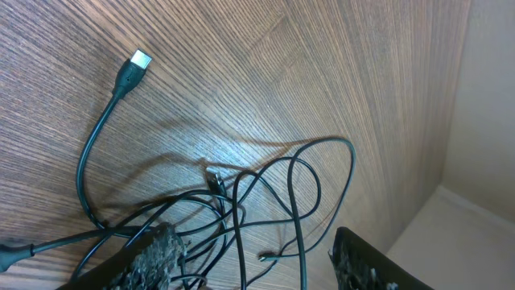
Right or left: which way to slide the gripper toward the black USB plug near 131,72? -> Left!
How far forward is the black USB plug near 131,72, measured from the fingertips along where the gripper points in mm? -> Approximately 73 millimetres.
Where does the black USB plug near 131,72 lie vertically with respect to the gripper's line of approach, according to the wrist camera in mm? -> Looks like 46 millimetres up.
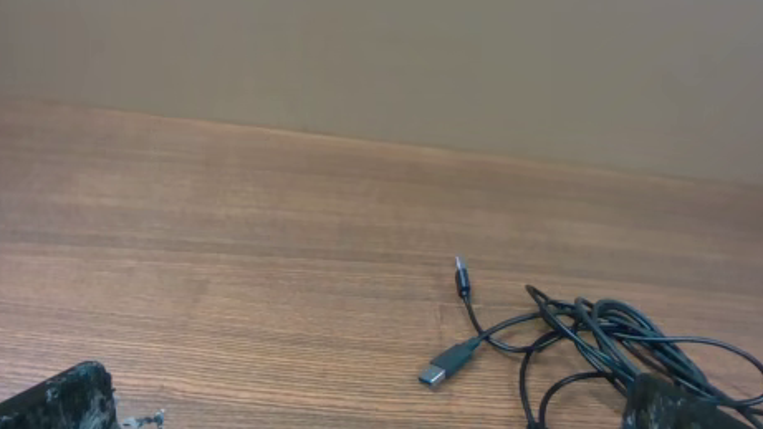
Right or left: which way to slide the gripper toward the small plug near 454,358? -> Right!
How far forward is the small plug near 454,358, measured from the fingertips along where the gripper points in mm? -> Approximately 187 millimetres.
